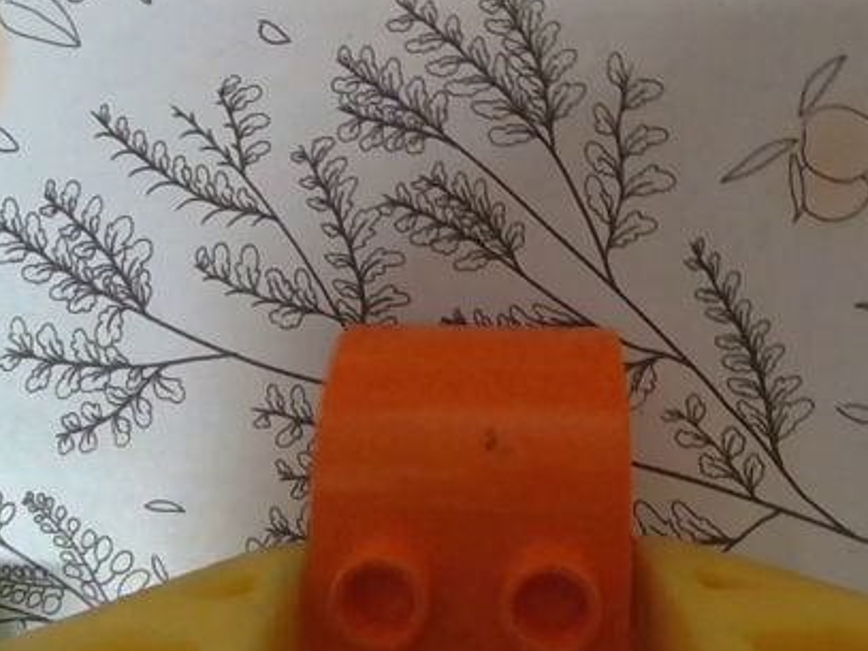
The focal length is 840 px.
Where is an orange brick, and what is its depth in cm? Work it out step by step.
Pixel: (470, 545)
Endpoints: (310, 550), (630, 550)
Size in pixels = 630 - 310 = 320 px
Real size ~ 3.1 cm
Depth = focal length * real size / size in pixels = 840 * 3.1 / 320 = 8.1 cm
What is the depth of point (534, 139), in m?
0.10
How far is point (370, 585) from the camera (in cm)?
8.1
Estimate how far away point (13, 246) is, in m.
0.10
